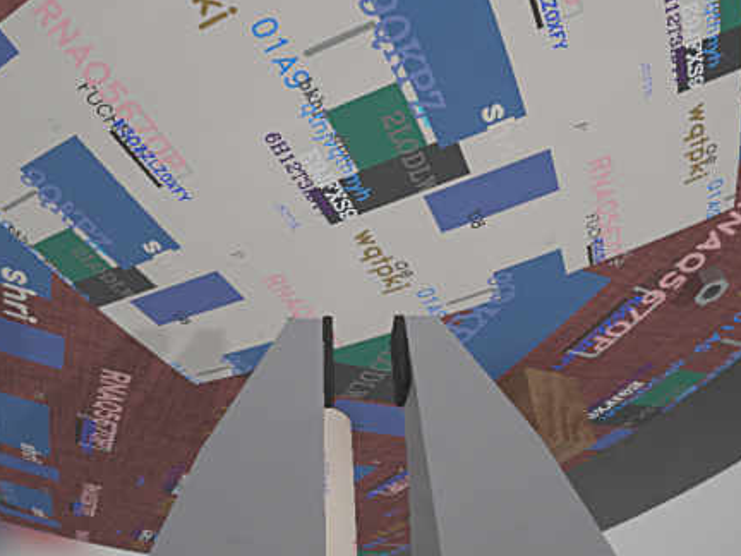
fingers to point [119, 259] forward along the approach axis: 0.077 m.
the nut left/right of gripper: Right.
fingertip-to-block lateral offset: Right: 0.125 m.
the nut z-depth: 0.237 m.
